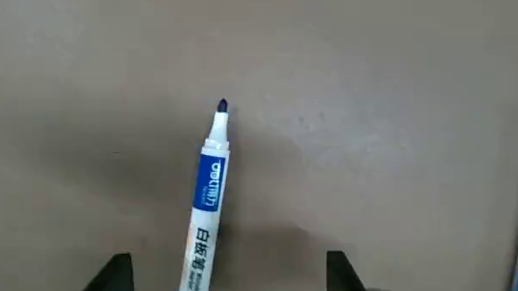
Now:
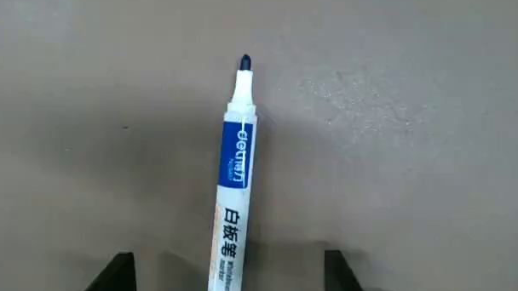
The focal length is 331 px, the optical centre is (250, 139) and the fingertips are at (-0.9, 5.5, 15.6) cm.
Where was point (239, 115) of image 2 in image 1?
[214, 150]
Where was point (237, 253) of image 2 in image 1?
[206, 266]
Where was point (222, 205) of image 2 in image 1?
[195, 225]
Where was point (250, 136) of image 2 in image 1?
[222, 168]
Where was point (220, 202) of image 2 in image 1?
[193, 222]
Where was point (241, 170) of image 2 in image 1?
[213, 196]
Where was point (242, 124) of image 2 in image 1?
[216, 158]
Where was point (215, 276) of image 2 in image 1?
[185, 284]
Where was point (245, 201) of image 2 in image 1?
[216, 221]
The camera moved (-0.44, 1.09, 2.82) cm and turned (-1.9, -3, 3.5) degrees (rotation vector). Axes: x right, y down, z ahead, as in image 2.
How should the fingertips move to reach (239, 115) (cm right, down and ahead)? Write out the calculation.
In image 1: (214, 150)
Lens distortion: small
With the camera's turn undone = (214, 150) rotated by (1.9, 3, -3.5) degrees = (232, 141)
Shift in y = 141 - 115 = 26 px
Pixels from centre = 141 - 139 = 2 px
Depth = (focal length * move down - pixels from centre * move ahead) / shift = (331 * 1.09 - 2 * 2.82) / 26 = (360.79 - 5.64) / 26 = 355.15 / 26 = 13.7 cm
Right of the camera = (x - centre x) * depth / focal length = (239 - 250) * 13.7 / 331 = -0.5 cm
Down from the camera = (y - centre y) * depth / focal length = (115 - 139) * 13.7 / 331 = -1.0 cm
From the fingertips = (right, down, depth) - fingertips = (-0.5, -1.0, 13.7) - (-0.9, 5.5, 15.6) = (0.4, -6.5, -1.9) cm
Between the fingers? no
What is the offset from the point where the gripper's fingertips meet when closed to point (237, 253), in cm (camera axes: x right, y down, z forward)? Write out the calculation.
In image 1: (206, 266)
Lens distortion: small
With the camera's turn undone = (206, 266) rotated by (1.9, 3, -3.5) degrees = (231, 255)
Shift in x = 231 - 237 = -6 px, too small to triangulate
Estimated depth ≈ 14.5 cm
Right of the camera = (x - centre x) * depth / focal length = (237 - 250) * 14.5 / 331 = -0.6 cm
Down from the camera = (y - centre y) * depth / focal length = (253 - 139) * 14.5 / 331 = 5.0 cm
From the fingertips = (right, down, depth) - fingertips = (-0.6, 5.0, 14.5) - (-0.9, 5.5, 15.6) = (0.3, -0.5, -1.1) cm
Between the fingers? yes
